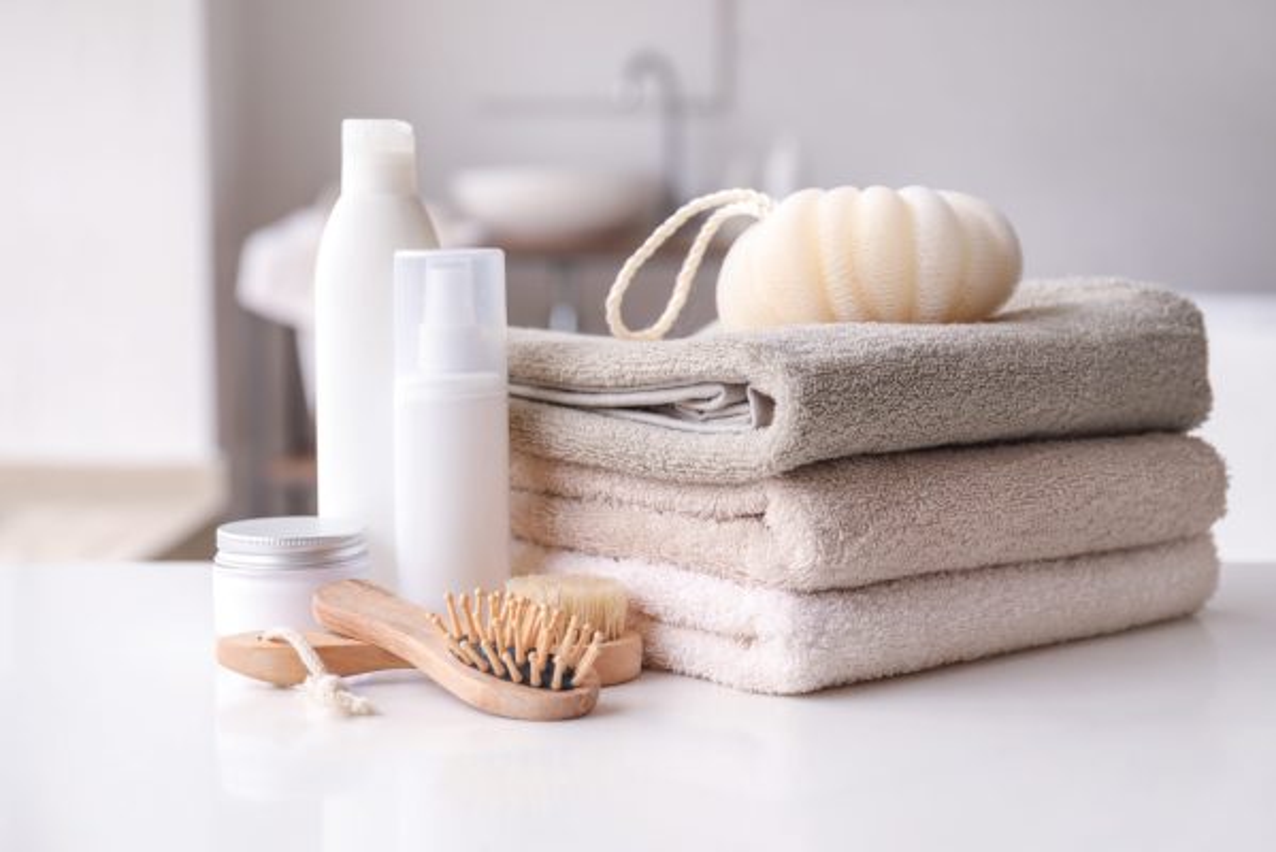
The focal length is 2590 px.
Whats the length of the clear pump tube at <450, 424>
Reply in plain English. The physical length of the clear pump tube at <450, 424> comes to roughly 0.15 metres.
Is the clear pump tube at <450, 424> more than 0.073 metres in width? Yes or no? No
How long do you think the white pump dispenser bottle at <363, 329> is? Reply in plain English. The longest visible dimension of the white pump dispenser bottle at <363, 329> is 0.19 metres.
